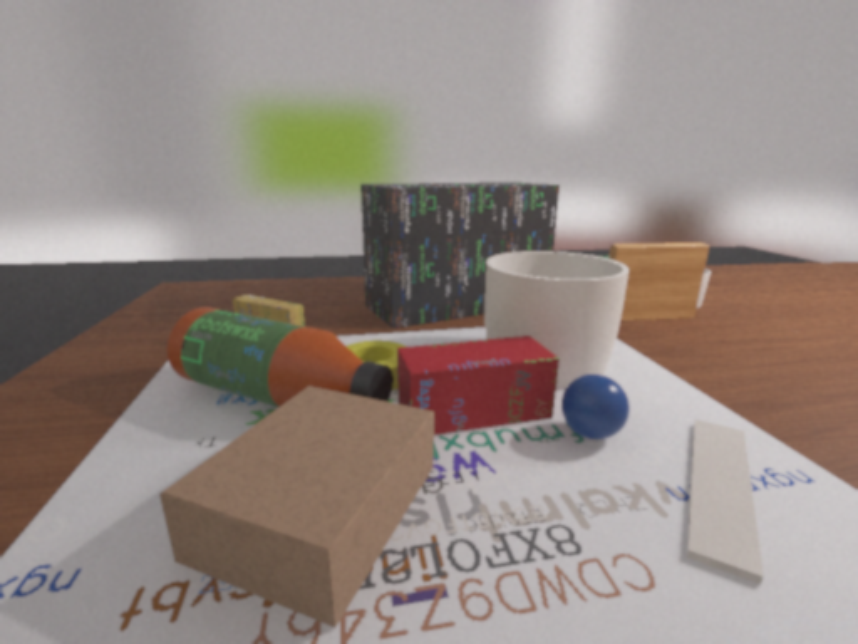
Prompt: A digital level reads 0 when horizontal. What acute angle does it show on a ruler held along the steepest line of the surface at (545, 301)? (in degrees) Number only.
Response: 89

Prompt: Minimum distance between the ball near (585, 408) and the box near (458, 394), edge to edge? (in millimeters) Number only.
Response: 6

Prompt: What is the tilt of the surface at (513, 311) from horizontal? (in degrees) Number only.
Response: 89

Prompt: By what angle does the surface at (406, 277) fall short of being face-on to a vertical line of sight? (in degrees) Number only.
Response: 90

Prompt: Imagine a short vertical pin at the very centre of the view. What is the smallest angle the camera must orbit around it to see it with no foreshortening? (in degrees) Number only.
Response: 19

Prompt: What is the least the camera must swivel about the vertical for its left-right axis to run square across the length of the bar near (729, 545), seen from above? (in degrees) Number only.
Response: 30

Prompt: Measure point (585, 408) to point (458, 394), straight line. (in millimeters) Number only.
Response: 74

